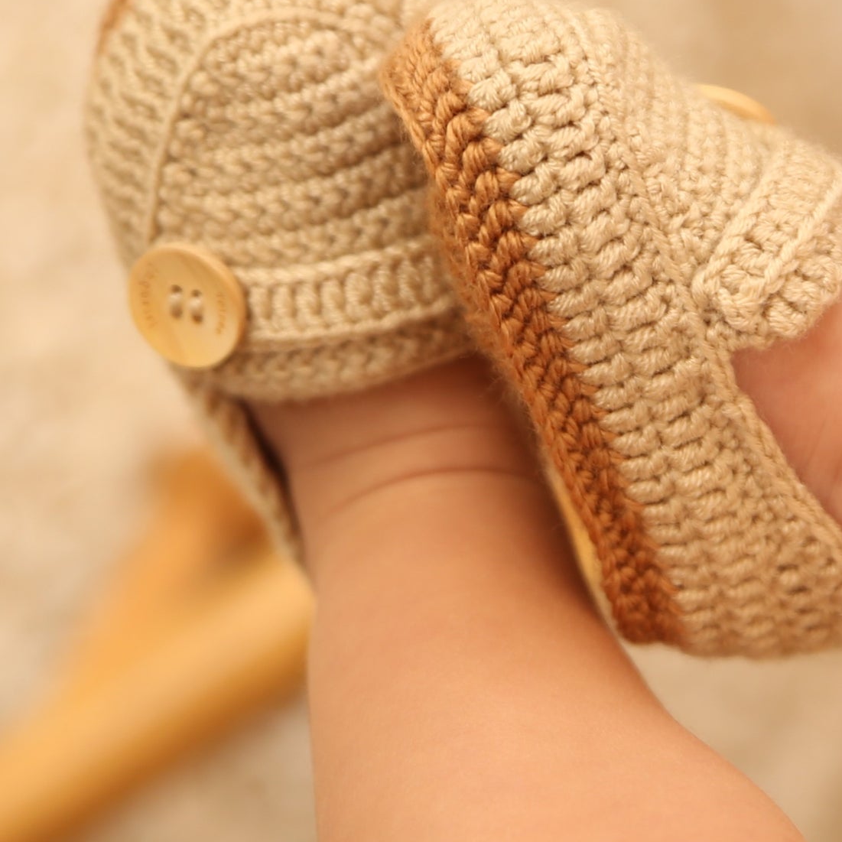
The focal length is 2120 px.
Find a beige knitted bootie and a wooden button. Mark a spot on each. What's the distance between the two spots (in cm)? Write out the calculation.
Beige knitted bootie: at (272, 162), depth ≈ 28.9 cm
Wooden button: at (186, 305), depth ≈ 29.3 cm
Gap in the image plane ≈ 2.3 cm
Depth gap = 29.3 - 28.9 = 0.4 cm
Distance = √(gap in the image plane² + depth gap²) = √(2.3² + 0.4²) = 2.3 cm
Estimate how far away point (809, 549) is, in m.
0.279
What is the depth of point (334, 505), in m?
0.301
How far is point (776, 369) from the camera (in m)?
0.269
